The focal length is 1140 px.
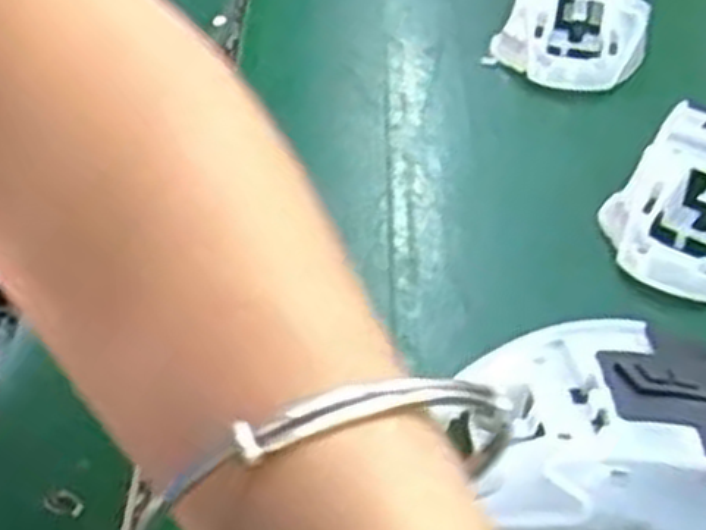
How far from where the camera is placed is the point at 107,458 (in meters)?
0.335

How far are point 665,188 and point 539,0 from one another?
0.150 metres

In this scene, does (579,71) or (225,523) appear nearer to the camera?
(225,523)

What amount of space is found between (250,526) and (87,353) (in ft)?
0.210

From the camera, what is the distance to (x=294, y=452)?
0.176m

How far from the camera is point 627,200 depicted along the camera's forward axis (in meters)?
0.428

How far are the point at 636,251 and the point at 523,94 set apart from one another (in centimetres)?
14.8

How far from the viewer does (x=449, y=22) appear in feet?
1.914

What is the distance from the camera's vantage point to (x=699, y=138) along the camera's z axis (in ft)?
1.416

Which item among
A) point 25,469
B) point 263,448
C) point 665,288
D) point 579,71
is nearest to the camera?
point 263,448

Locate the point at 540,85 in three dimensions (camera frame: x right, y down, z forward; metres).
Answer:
(0.085, -0.082, 0.526)

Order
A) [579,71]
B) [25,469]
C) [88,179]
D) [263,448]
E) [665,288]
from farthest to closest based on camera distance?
[579,71]
[665,288]
[25,469]
[88,179]
[263,448]

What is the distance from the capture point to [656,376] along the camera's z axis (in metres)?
0.321

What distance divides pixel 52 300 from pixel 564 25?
36.6 centimetres

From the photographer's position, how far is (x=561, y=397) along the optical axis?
0.325m

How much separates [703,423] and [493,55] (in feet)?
0.871

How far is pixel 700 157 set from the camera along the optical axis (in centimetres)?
42.6

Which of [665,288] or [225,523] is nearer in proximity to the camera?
[225,523]

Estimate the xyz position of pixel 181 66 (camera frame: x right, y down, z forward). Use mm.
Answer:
(-37, -43, 245)

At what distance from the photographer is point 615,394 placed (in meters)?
0.320

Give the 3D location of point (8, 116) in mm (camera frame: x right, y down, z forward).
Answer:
(-73, -31, 237)

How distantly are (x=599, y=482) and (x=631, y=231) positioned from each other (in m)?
0.137

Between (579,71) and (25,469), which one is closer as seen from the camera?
(25,469)
